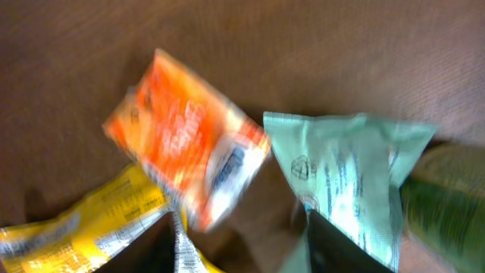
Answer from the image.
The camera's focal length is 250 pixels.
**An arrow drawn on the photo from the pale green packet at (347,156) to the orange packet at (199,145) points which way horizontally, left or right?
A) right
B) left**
B)

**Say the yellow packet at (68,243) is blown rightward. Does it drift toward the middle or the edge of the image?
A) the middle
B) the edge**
A)

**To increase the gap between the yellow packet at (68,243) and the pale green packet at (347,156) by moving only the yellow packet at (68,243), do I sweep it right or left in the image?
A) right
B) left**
B)

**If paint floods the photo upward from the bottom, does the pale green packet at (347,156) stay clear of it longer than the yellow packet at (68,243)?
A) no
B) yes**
B)

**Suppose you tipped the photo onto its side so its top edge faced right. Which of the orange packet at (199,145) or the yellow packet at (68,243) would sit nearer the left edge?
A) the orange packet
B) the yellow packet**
B)

